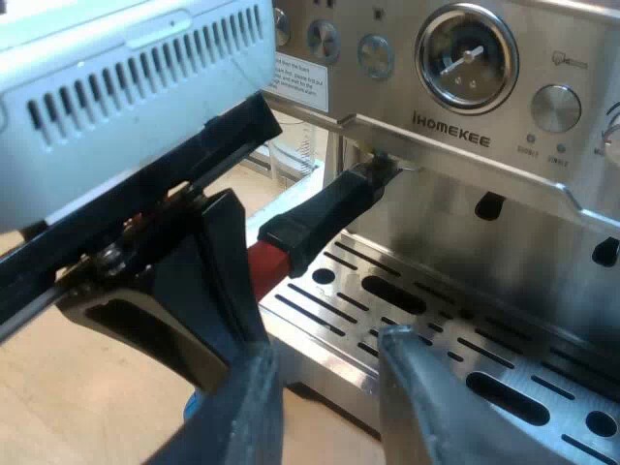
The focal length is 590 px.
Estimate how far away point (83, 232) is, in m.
0.166
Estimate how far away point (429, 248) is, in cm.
46.7
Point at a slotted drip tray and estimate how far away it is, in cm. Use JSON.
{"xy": [556, 389], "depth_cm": 39.5}
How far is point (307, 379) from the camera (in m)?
0.431
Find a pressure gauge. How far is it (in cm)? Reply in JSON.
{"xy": [466, 47], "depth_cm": 24.0}
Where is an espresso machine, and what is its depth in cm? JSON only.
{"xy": [487, 247], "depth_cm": 43.2}
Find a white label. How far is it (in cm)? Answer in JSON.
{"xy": [300, 81], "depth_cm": 31.1}
